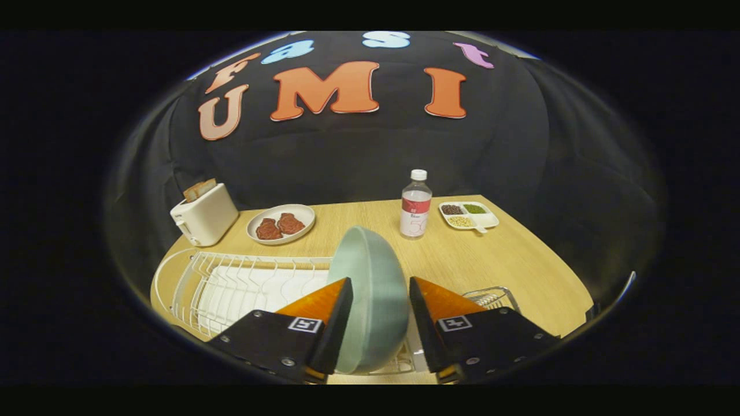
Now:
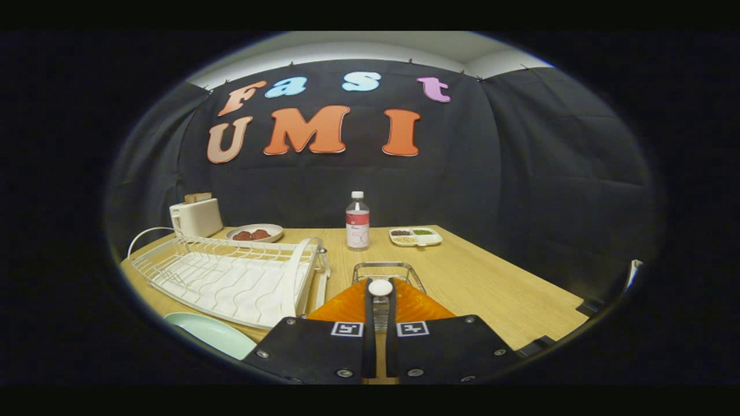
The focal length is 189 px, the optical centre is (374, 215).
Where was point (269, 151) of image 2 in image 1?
[278, 117]
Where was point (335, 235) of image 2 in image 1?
[377, 212]
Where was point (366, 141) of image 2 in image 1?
[404, 99]
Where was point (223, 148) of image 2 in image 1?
[218, 122]
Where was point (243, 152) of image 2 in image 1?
[243, 122]
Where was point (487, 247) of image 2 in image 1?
[522, 216]
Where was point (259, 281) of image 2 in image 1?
hidden
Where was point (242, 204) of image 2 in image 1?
[255, 182]
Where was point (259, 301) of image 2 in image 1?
hidden
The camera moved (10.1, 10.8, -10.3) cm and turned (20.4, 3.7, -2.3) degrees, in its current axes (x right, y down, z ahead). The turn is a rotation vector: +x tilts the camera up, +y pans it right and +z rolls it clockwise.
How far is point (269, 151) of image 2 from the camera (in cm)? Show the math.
In image 1: (278, 117)
Lens distortion: too large to triangulate
Depth ~ 64.0 cm
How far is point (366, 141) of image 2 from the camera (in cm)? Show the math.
In image 1: (404, 99)
Lens distortion: too large to triangulate
Depth ~ 66.7 cm
